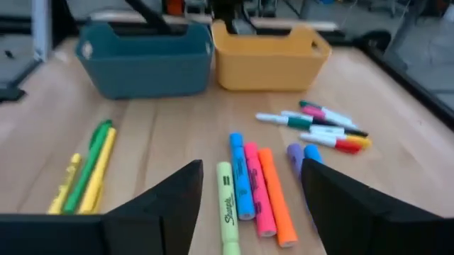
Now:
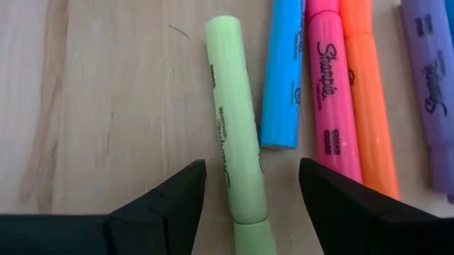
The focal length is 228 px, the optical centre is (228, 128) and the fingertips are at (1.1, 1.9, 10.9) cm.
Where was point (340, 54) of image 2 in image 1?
[259, 173]
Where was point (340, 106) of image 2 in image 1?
[260, 193]
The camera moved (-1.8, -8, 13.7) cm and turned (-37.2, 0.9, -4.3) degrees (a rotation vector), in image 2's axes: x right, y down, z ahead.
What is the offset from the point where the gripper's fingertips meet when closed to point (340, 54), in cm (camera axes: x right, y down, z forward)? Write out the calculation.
Match in image 1: (259, 173)
Lens distortion: small
Without the rotation = (259, 173) rotated by (37.2, -0.9, 4.3) degrees = (260, 19)
Parallax in x = 260 - 340 = -80 px
Pixels from centre = 260 - 228 = 32 px
Depth = (focal length * move right - pixels from centre * move ahead) / parallax = (228 * (-1.8) - 32 * 13.7) / (-80) = (-410.4 - 438.4) / (-80) = -848.8 / (-80) = 10.6 cm
Right of the camera = (x - centre x) * depth / focal length = (340 - 228) * 10.6 / 228 = 5.2 cm
Down from the camera = (y - centre y) * depth / focal length = (54 - 128) * 10.6 / 228 = -3.4 cm
From the fingertips = (right, down, depth) - fingertips = (5.2, -3.4, 10.6) - (1.1, 1.9, 10.9) = (4.1, -5.3, -0.3) cm
Between the fingers? no
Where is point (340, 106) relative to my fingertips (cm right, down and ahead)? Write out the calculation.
Match in image 1: (260, 193)
Lens distortion: small
Without the rotation = (260, 193) rotated by (37.2, -0.9, 4.3) degrees = (258, 42)
Parallax in x = 258 - 340 = -82 px
Pixels from centre = 258 - 228 = 30 px
Depth = (focal length * move right - pixels from centre * move ahead) / parallax = (228 * (-1.8) - 30 * 13.7) / (-82) = (-410.4 - 411) / (-82) = -821.4 / (-82) = 10.0 cm
Right of the camera = (x - centre x) * depth / focal length = (340 - 228) * 10.0 / 228 = 4.9 cm
Down from the camera = (y - centre y) * depth / focal length = (106 - 128) * 10.0 / 228 = -1.0 cm
From the fingertips = (right, down, depth) - fingertips = (4.9, -1.0, 10.0) - (1.1, 1.9, 10.9) = (3.8, -2.9, -0.9) cm
Between the fingers? no
